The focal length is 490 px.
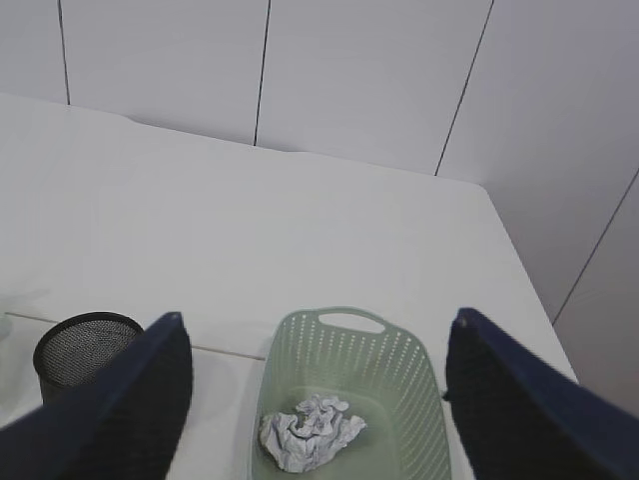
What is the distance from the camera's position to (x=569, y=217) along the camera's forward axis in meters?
1.067

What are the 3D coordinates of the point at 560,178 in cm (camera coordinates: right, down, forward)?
(49.5, -8.6, 102.1)

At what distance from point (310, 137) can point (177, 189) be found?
319mm

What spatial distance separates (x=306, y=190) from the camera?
91.3cm

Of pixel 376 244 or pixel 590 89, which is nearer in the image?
pixel 376 244

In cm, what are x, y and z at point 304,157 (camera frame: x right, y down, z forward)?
(-3.6, -13.3, 103.7)

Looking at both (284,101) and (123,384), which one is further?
(284,101)

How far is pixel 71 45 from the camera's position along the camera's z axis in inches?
39.14

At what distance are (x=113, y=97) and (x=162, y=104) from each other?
10.7 cm

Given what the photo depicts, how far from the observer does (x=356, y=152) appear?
1039mm

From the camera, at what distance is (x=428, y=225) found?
0.872 metres

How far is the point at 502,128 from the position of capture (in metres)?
0.977

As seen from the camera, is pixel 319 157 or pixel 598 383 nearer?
pixel 319 157

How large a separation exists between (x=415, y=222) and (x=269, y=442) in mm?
531

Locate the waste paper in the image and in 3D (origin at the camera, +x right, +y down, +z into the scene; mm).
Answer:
(311,431), at (-9, 185, 432)

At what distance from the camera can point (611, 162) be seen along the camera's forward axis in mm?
991

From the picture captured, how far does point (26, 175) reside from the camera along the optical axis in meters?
0.805

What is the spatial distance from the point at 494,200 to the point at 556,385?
1.039 meters
